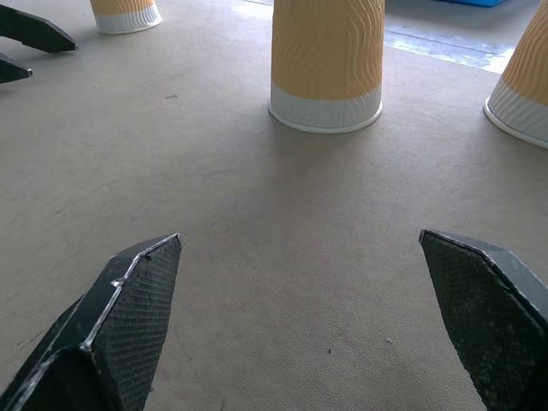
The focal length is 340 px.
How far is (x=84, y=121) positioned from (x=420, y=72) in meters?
0.235

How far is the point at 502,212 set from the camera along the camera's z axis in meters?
0.141

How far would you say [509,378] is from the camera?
0.064 m

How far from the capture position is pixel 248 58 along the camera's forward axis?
280 mm

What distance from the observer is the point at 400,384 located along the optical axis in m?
0.097

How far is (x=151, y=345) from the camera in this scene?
0.255 feet

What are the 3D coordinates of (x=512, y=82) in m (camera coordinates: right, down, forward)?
(0.131, -0.067, 0.180)

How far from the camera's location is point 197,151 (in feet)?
0.620

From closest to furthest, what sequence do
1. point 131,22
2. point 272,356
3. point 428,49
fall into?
point 272,356, point 428,49, point 131,22

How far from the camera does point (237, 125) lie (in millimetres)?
206

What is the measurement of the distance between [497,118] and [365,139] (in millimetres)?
76

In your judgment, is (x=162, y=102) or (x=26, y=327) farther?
(x=162, y=102)

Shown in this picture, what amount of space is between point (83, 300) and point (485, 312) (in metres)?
0.081

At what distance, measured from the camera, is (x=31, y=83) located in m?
0.274

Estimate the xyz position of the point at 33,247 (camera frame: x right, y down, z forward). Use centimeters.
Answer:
(-10.2, 1.8, 14.5)

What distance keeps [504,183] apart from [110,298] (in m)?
0.168

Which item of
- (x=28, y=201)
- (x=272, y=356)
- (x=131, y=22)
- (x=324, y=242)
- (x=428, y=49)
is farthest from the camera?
(x=131, y=22)

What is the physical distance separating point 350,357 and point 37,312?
11.2 cm

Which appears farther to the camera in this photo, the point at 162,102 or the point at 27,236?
the point at 162,102

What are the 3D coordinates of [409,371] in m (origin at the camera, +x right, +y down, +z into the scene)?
(0.042, 0.049, 0.100)

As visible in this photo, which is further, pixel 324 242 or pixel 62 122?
pixel 62 122

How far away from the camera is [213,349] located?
109 millimetres

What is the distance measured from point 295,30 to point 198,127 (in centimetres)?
8.0
